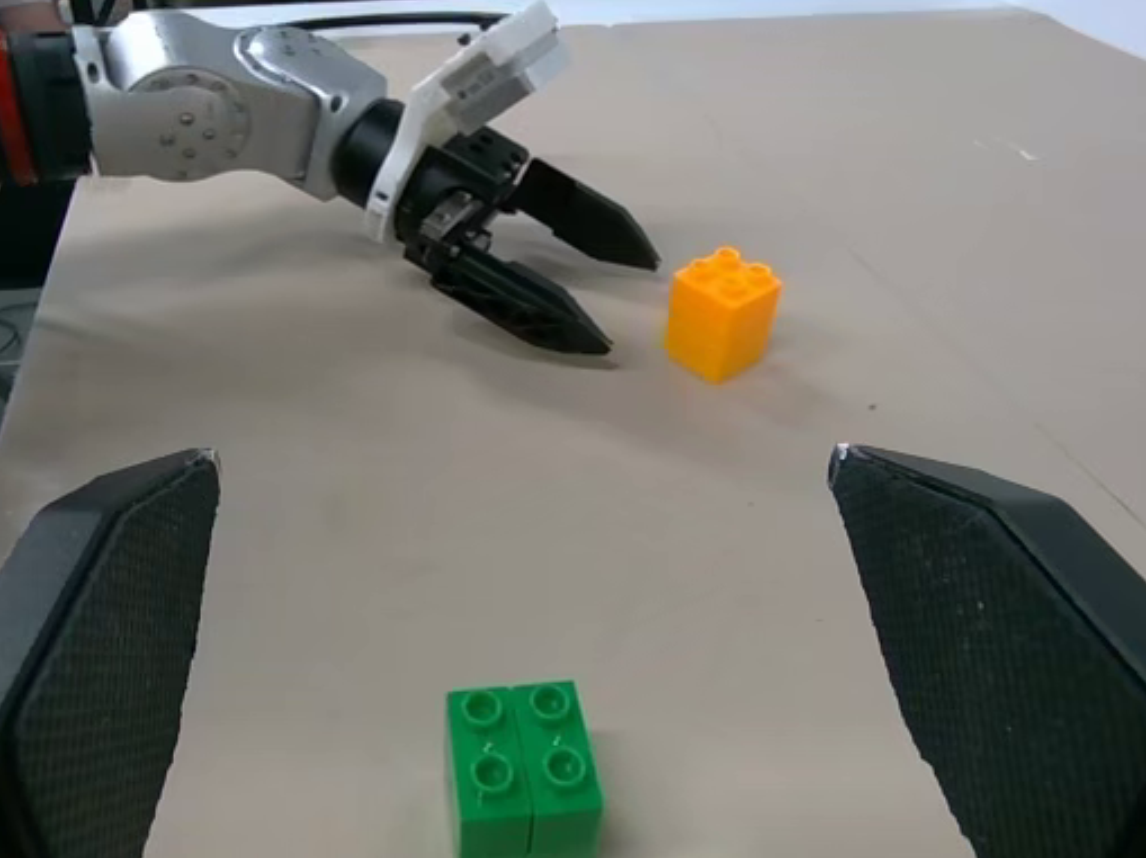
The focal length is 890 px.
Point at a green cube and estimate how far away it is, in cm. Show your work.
Pixel: (523, 782)
Edges: (452, 794), (600, 781)
Size in pixels = √((600 - 452)² + (794 - 781)²) = 149 px
Actual size ≈ 3.2 cm
Distance from the camera = focal length × actual size / size in pixels = 890 × 3.2 / 149 = 19.1 cm
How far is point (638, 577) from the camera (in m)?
0.281
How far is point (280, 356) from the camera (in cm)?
36.8
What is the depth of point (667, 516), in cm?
30.1
